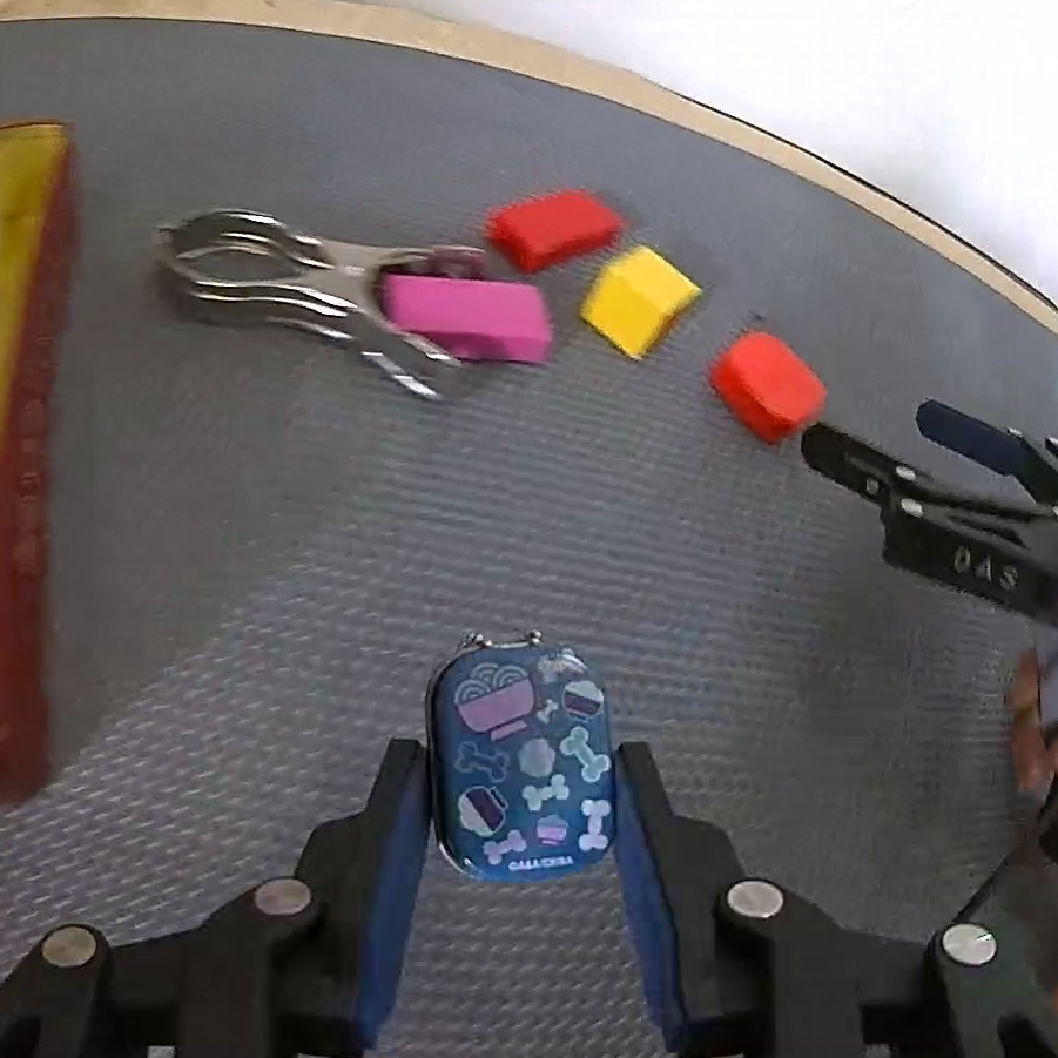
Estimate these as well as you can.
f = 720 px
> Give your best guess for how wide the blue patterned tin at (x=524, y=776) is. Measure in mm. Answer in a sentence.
I'd put it at 28 mm.
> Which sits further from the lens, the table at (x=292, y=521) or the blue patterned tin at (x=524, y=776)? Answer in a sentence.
The table, it's more distant.
